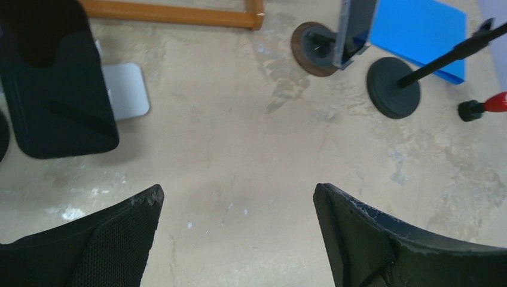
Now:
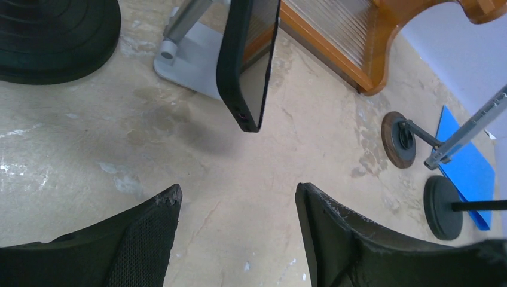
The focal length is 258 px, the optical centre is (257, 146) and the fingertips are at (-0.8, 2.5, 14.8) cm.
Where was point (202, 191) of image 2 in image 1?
[129, 191]
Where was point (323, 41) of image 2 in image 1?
[178, 12]
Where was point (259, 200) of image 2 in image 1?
[180, 175]
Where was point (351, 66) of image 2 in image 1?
[220, 16]
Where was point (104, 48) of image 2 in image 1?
out of view
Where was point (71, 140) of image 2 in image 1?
[17, 206]
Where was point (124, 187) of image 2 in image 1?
[69, 216]
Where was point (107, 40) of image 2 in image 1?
out of view
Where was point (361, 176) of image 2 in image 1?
[280, 106]
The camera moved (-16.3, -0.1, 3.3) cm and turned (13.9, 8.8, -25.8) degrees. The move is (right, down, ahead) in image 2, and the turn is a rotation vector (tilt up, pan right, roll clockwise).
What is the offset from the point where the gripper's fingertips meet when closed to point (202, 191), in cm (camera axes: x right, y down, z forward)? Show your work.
Same point in image 1: (129, 191)
Lens distortion: small
Corrected for the turn = (129, 191) rotated by (-13.9, -8.8, 25.8) degrees = (45, 184)
Shift in x = 45 − 202 = -157 px
Pixels from centre = 45 − 257 = -212 px
Depth = (focal length × move right − pixels from centre × move ahead) / shift = (258 × (-16.3) − (-212) × 3.3) / (-157) = (-4205.4 − (-699.6)) / (-157) = -3505.8 / (-157) = 22.3 cm
Right of the camera = (x − centre x) × depth / focal length = (202 − 257) × 22.3 / 258 = -4.8 cm
Down from the camera = (y − centre y) × depth / focal length = (191 − 146) × 22.3 / 258 = 3.9 cm
Offset = (right, down, depth) − fingertips = (-4.8, 3.9, 22.3) − (-0.8, 2.5, 14.8) = (-4.0, 1.4, 7.5) cm
If I closed now, would that point be between the fingertips? no
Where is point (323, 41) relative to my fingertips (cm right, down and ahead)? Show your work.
Same point in image 1: (178, 12)
Lens distortion: small
Corrected for the turn = (178, 12) rotated by (-13.9, -8.8, 25.8) degrees = (195, 51)
Shift in x = 195 − 323 = -128 px
Pixels from centre = 195 − 257 = -62 px
Depth = (focal length × move right − pixels from centre × move ahead) / shift = (258 × (-16.3) − (-62) × 3.3) / (-128) = (-4205.4 − (-204.6)) / (-128) = -4000.8 / (-128) = 31.3 cm
Right of the camera = (x − centre x) × depth / focal length = (323 − 257) × 31.3 / 258 = 8.0 cm
Down from the camera = (y − centre y) × depth / focal length = (41 − 146) × 31.3 / 258 = -12.7 cm
Offset = (right, down, depth) − fingertips = (8.0, -12.7, 31.3) − (-0.8, 2.5, 14.8) = (8.8, -15.2, 16.5) cm
If I closed now, would that point be between the fingertips? no
